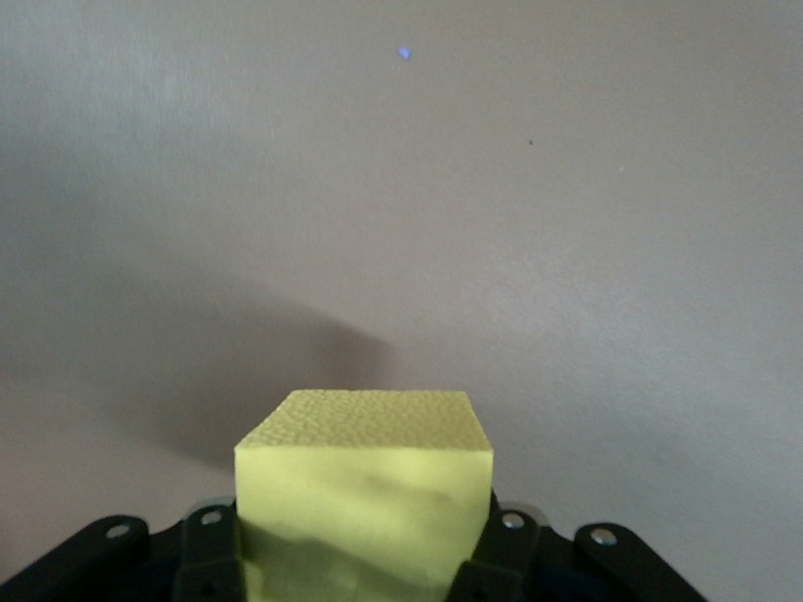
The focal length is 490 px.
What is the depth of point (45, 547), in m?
0.216
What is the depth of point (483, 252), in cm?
21.8
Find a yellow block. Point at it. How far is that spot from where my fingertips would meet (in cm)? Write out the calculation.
Where the fingertips would meet: pixel (374, 490), depth ≈ 16.4 cm
Yellow block: pixel (364, 485), depth ≈ 11.3 cm
Ahead = object depth - fingertip depth = 11.3 - 16.4 = -5.1 cm
Right of the fingertips ≈ 0.1 cm
Down from the fingertips ≈ -2.0 cm
Total distance = sqrt(ahead^2 + right^2 + down^2) = sqrt((-5.1)^2 + 0.1^2 + (-2.0)^2) = 5.5 cm
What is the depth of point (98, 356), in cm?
20.8
